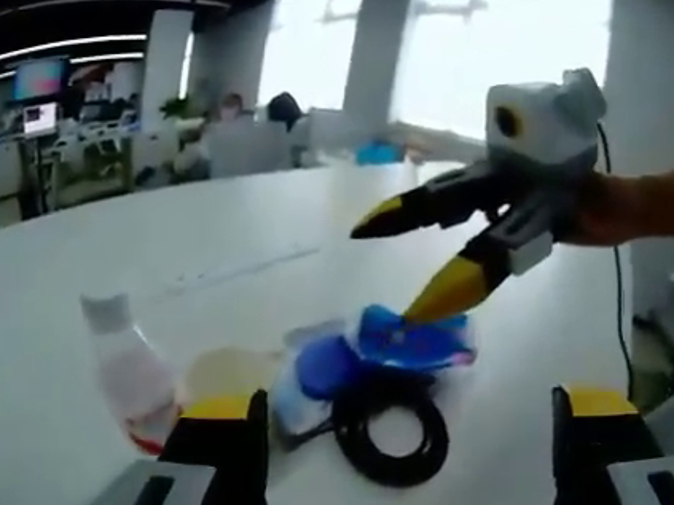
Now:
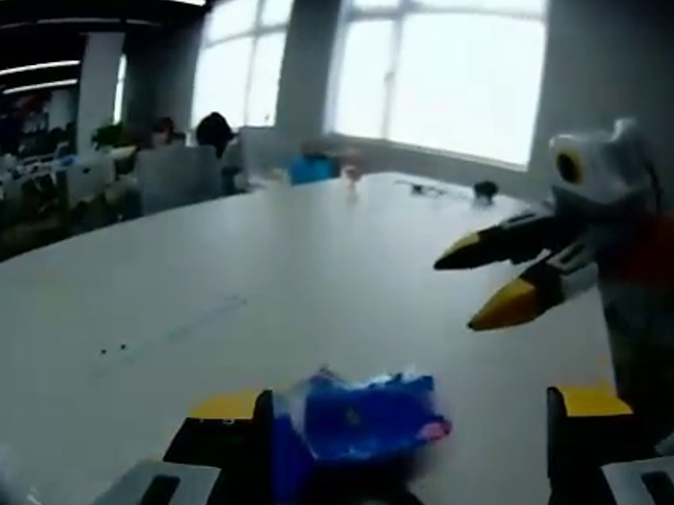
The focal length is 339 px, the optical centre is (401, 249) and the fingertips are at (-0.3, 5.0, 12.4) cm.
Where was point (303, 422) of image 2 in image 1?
[357, 336]
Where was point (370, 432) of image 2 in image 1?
[408, 350]
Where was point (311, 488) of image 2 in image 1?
[350, 388]
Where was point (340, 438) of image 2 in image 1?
[383, 351]
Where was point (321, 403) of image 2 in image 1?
[371, 326]
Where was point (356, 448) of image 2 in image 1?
[395, 359]
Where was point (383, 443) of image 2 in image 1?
[417, 360]
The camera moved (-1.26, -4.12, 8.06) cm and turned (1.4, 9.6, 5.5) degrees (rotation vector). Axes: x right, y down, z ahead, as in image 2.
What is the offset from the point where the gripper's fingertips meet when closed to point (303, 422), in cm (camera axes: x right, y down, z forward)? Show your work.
Match in image 1: (357, 336)
Lens distortion: too large to triangulate
Depth ≈ 24.6 cm
Right of the camera ≈ -8.1 cm
Down from the camera ≈ 14.4 cm
Offset = (right, down, depth) - fingertips = (-8.1, 14.4, 24.6) - (-0.3, 5.0, 12.4) = (-7.8, 9.4, 12.2) cm
Between the fingers? no
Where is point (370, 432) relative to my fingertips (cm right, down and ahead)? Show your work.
Match in image 1: (408, 350)
Lens distortion: too large to triangulate
Depth ≈ 26.4 cm
Right of the camera ≈ -2.7 cm
Down from the camera ≈ 16.0 cm
Offset = (right, down, depth) - fingertips = (-2.7, 16.0, 26.4) - (-0.3, 5.0, 12.4) = (-2.4, 11.0, 14.0) cm
Between the fingers? no
